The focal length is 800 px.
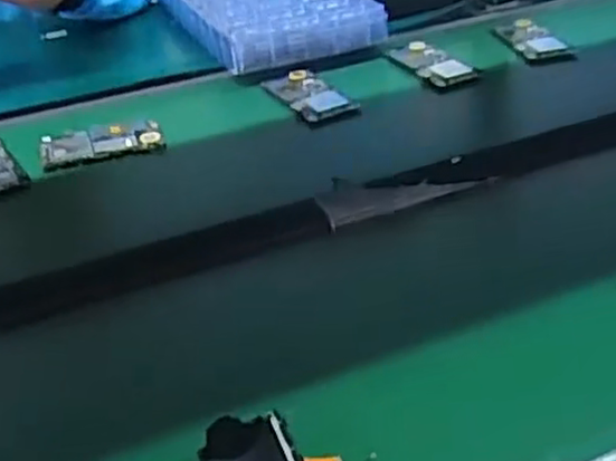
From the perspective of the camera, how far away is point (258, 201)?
33.42 inches

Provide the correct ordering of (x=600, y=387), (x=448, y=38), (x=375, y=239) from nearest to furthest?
(x=600, y=387) < (x=375, y=239) < (x=448, y=38)

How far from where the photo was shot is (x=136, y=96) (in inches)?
35.23

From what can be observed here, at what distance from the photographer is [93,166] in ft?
2.588

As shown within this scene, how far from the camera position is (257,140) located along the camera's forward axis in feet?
2.734

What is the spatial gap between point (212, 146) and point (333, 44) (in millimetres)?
233

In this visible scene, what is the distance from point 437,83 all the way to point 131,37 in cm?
50.7

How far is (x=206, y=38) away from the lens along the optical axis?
94.8cm

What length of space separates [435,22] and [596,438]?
2.239 feet

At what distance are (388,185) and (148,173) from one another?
252 mm

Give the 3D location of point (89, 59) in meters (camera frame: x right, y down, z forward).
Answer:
(-0.318, -0.250, 1.155)

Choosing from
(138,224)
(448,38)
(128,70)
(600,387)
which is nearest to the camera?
(600,387)

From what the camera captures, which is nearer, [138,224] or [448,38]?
[138,224]

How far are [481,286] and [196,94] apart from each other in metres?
0.377

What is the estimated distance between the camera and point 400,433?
53.0 cm

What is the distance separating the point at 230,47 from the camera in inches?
36.08

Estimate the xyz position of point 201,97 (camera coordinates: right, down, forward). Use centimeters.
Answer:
(-11.9, -14.9, 88.9)

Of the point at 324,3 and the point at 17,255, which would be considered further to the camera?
the point at 324,3

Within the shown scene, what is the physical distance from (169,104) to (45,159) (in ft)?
0.514

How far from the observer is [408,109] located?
897 millimetres

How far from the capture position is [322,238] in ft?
2.295

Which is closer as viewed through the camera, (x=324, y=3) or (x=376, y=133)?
(x=376, y=133)

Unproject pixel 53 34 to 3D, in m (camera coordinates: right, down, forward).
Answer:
(-0.355, -0.274, 1.099)
